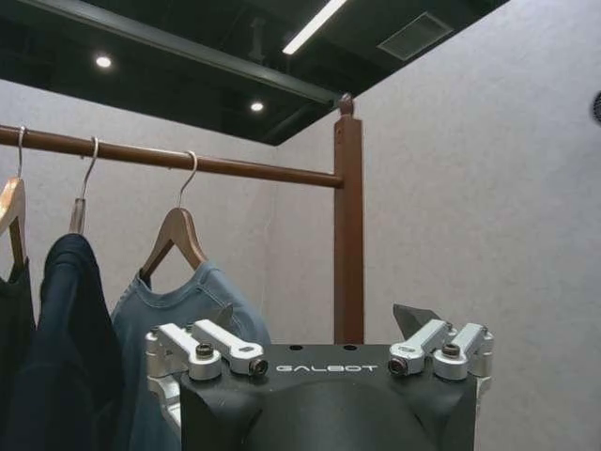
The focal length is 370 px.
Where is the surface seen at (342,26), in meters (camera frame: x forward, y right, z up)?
(3.683, 0.463, 2.025)

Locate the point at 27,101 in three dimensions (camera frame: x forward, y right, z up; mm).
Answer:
(1880, -1388, 649)

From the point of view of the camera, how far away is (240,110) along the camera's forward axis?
504.5 centimetres

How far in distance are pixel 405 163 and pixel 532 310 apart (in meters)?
0.75

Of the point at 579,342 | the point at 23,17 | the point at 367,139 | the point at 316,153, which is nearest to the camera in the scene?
the point at 579,342

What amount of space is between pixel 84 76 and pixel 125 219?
287.2 centimetres

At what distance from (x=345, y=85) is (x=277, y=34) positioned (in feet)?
3.45

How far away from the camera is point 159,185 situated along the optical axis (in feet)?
7.10

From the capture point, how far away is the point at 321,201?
6.870 feet

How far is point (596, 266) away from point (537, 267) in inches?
5.57

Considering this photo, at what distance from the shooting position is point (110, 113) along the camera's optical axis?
2010 millimetres

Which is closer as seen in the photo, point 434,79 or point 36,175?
point 434,79

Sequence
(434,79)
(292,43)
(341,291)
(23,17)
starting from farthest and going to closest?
(292,43)
(23,17)
(434,79)
(341,291)

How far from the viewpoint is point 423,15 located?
342.9cm

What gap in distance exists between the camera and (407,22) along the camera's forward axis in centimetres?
354.0

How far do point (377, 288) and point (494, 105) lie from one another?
2.780 ft

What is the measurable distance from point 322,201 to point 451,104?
2.914ft

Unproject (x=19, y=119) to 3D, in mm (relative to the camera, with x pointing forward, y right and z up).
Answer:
(1841, -1402, 545)

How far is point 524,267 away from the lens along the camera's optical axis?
42.60 inches

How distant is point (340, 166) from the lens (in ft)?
1.89

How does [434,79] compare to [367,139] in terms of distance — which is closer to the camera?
[434,79]

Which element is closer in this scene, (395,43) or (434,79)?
(434,79)

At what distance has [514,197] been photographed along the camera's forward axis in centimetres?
113.2
